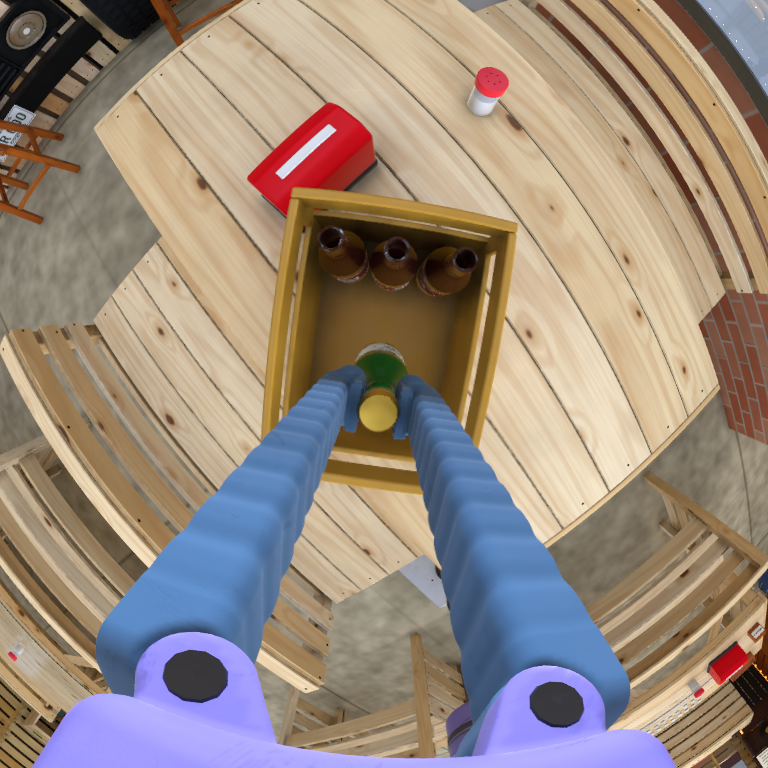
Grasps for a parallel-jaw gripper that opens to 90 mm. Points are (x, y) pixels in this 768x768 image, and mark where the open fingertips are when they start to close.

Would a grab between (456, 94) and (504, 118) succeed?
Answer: No

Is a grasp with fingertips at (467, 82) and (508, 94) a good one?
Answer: Yes

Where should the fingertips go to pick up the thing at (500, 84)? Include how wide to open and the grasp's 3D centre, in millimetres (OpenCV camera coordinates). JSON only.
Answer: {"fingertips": [[467, 79], [508, 98]], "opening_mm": 72, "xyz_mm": [167, -474, 456]}

